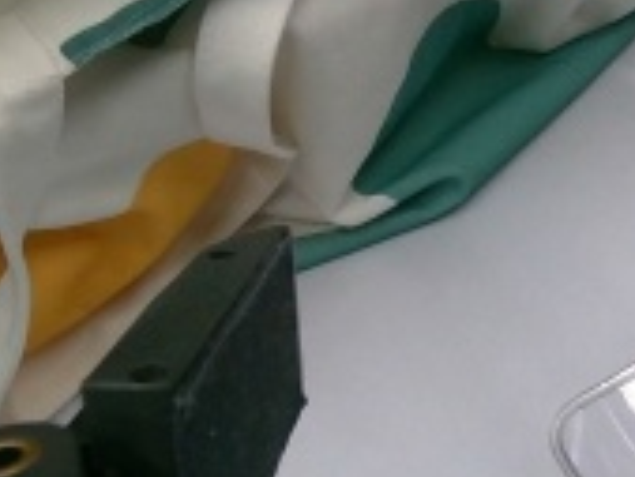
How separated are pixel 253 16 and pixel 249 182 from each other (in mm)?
91

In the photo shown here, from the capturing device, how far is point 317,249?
0.328 m

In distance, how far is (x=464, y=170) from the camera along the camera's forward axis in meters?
0.326

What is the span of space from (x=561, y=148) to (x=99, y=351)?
20.3 centimetres

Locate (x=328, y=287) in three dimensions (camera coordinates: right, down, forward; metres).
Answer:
(0.006, 0.019, 0.322)

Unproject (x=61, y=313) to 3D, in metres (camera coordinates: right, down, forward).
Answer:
(-0.082, 0.025, 0.291)

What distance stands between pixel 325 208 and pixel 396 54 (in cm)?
6.7

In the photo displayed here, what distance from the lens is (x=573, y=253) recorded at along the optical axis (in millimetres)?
305

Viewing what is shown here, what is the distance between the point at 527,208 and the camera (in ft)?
1.073

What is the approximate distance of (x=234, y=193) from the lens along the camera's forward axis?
0.324 meters

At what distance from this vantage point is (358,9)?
0.853ft

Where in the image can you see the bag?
(118, 54)

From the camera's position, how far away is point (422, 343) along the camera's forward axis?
0.965 feet

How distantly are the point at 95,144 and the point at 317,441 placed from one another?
4.61 inches

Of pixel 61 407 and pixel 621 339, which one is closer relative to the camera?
pixel 621 339

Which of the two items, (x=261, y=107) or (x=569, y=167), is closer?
(x=261, y=107)

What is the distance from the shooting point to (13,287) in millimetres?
249

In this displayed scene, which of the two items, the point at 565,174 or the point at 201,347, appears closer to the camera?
the point at 201,347
